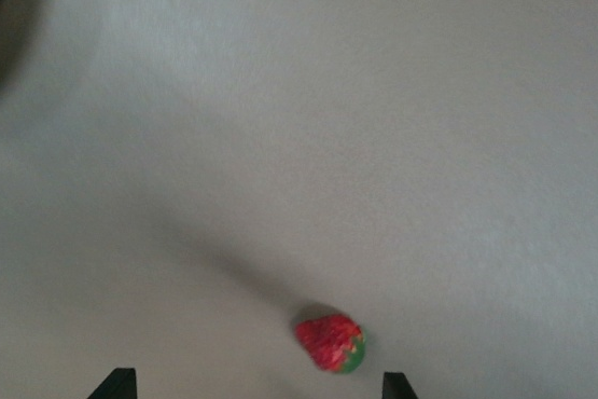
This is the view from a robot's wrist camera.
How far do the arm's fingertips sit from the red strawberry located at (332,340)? The red strawberry located at (332,340) lies roughly 0.072 m from the fingertips.
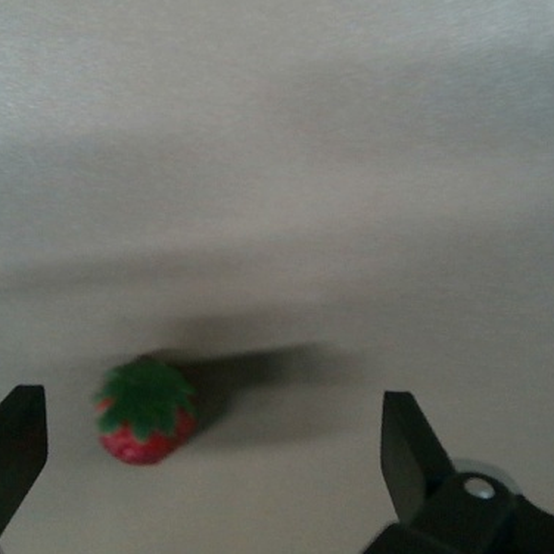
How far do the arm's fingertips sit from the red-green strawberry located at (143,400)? The red-green strawberry located at (143,400) lies roughly 0.025 m from the fingertips.
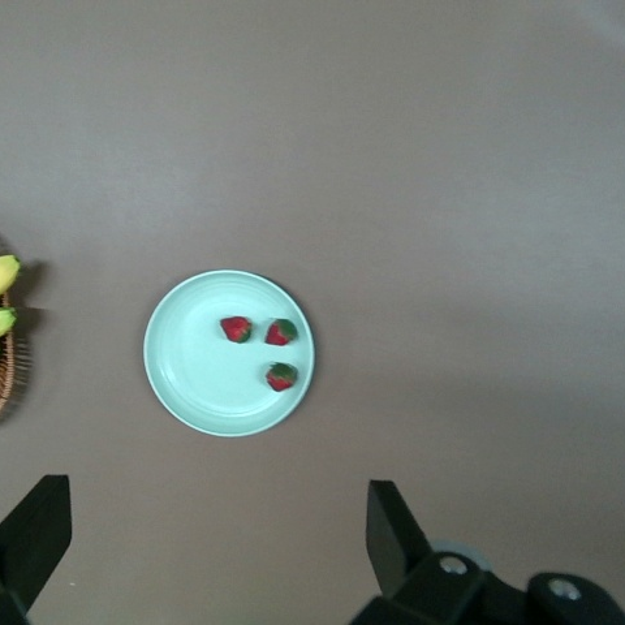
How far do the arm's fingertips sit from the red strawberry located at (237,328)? The red strawberry located at (237,328) lies roughly 0.421 m from the fingertips.
